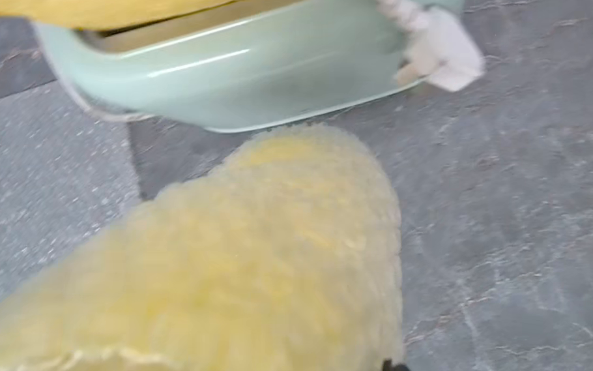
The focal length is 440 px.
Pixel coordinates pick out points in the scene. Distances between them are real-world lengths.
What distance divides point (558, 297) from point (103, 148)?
394mm

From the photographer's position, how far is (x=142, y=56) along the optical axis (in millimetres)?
221

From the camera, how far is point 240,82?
23.1cm

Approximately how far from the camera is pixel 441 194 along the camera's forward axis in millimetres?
334

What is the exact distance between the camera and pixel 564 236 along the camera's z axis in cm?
30.8

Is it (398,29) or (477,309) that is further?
(477,309)

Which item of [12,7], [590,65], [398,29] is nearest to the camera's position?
[12,7]

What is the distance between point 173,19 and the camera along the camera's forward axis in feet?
0.711

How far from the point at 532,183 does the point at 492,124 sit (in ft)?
0.171

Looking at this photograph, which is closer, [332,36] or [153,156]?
[332,36]

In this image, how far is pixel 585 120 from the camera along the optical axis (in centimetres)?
30.3

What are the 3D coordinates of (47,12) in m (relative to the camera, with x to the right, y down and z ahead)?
(-0.093, -0.062, 0.177)

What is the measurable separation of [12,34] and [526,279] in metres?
0.497

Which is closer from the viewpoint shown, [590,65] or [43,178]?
[590,65]

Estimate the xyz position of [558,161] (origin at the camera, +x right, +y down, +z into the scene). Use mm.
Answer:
(202, -17, 309)

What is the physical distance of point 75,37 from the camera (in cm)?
22.8

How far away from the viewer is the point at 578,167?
1.001ft

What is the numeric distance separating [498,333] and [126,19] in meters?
0.312

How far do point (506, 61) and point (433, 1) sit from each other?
0.170 m

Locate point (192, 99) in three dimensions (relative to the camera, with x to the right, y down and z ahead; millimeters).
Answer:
(-54, -45, 245)

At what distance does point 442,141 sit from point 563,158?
0.093m

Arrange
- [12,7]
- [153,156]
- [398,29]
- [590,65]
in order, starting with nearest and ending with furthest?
[12,7] < [398,29] < [590,65] < [153,156]

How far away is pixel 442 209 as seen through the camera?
0.334m
